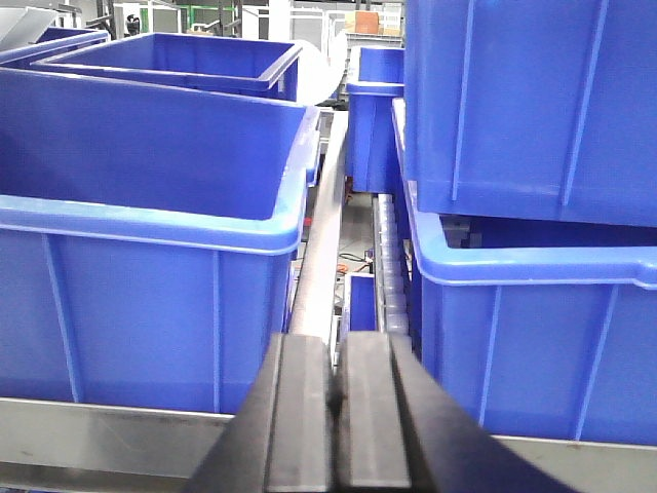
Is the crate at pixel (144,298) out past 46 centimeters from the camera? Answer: no
